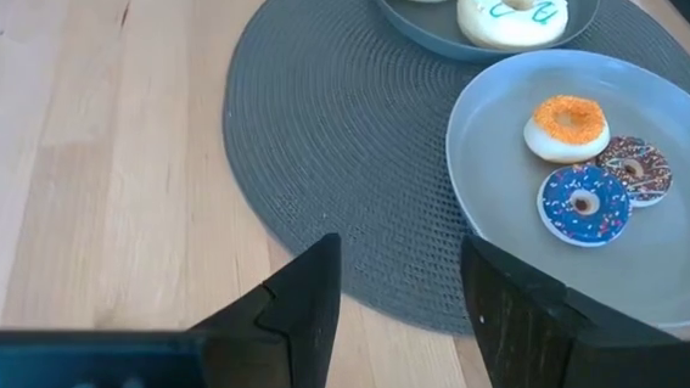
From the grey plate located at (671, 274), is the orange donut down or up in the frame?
Up.
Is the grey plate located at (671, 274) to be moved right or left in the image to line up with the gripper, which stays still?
Left.
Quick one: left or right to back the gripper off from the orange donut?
Left.
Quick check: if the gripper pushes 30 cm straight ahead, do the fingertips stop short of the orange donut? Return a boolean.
False
